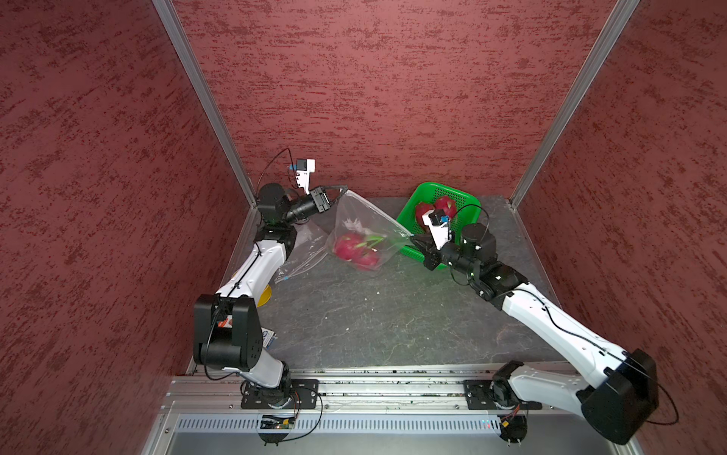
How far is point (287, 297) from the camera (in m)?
0.94
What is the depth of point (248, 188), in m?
1.20
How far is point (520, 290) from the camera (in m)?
0.53
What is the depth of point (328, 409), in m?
0.73
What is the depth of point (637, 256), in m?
0.70
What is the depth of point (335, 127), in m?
0.99
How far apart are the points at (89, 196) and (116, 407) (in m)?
0.46
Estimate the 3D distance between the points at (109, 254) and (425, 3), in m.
0.95
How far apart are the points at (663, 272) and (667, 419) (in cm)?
33.5
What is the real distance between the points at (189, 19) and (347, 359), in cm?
105.3
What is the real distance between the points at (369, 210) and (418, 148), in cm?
43.6
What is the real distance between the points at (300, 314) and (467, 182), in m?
0.86
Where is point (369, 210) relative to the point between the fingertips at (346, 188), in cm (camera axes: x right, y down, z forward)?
6.3, 6.0, 1.2
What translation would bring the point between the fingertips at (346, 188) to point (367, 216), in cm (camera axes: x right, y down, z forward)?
5.6, 7.5, 1.5
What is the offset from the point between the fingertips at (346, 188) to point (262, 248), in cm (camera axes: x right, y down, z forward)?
-16.5, 15.1, -15.4
